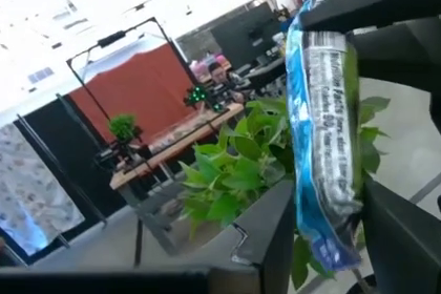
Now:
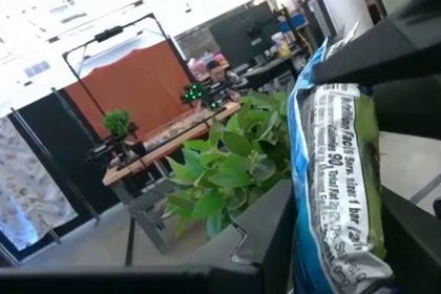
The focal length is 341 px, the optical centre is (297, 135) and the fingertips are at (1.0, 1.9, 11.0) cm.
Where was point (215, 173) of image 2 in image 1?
[228, 176]
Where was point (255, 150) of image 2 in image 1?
[265, 153]
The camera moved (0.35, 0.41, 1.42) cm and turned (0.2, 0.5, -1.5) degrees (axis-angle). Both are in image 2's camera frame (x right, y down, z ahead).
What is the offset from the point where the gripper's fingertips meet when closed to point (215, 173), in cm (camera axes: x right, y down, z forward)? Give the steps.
In image 1: (228, 176)
Lens distortion: small
Corrected for the turn = (228, 176) rotated by (-0.2, -0.5, 1.5) degrees = (224, 175)
Disparity in x = 224 − 215 = 9 px, too small to triangulate
Estimated depth ≈ 26.9 cm
Right of the camera = (x − centre x) × depth / focal length = (215 − 297) × 26.9 / 341 = -6.5 cm
Down from the camera = (y − centre y) × depth / focal length = (173 − 135) × 26.9 / 341 = 3.0 cm
Offset = (right, down, depth) − fingertips = (-6.5, 3.0, 26.9) − (1.0, 1.9, 11.0) = (-7.5, 1.1, 15.9) cm
Would closing now pinch that exact spot? no
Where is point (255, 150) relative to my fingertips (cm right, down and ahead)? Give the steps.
In image 1: (265, 153)
Lens distortion: small
Corrected for the turn = (265, 153) rotated by (-0.2, -0.5, 1.5) degrees = (262, 153)
Disparity in x = 262 − 255 = 7 px, too small to triangulate
Estimated depth ≈ 27.5 cm
Right of the camera = (x − centre x) × depth / focal length = (255 − 297) × 27.5 / 341 = -3.4 cm
Down from the camera = (y − centre y) × depth / focal length = (150 − 135) × 27.5 / 341 = 1.2 cm
Offset = (right, down, depth) − fingertips = (-3.4, 1.2, 27.5) − (1.0, 1.9, 11.0) = (-4.4, -0.7, 16.5) cm
Would closing now pinch that exact spot? no
